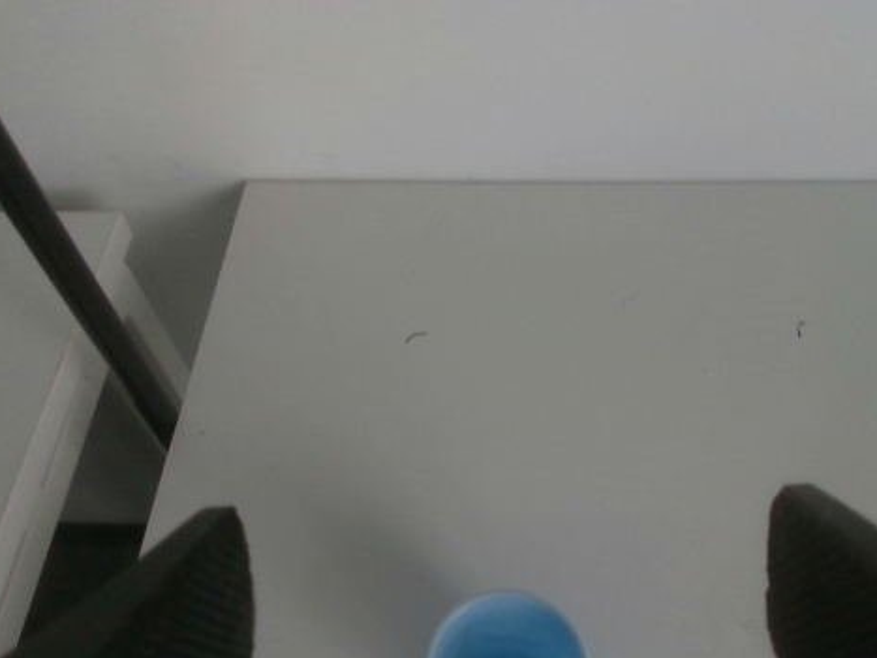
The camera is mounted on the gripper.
Query: How far do I shift left or right to line up with the dark rod at column 42, row 224 in m? Format: JSON Positive means right.
Result: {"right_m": -0.225}
Query: How far does the hand need to go straight ahead to be even with the dark rod at column 42, row 224 in m? Format: JSON
Result: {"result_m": 0.316}
